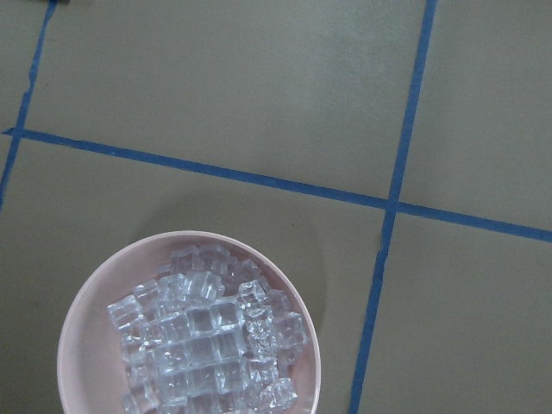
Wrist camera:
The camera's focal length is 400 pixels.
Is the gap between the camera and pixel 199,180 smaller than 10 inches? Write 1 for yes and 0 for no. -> 0
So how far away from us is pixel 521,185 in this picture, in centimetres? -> Approximately 37.7 centimetres.
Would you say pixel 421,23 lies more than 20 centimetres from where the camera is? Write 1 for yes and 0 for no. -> 1
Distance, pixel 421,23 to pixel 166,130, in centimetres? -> Approximately 28.1 centimetres.
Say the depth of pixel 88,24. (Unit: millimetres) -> Approximately 436 millimetres.
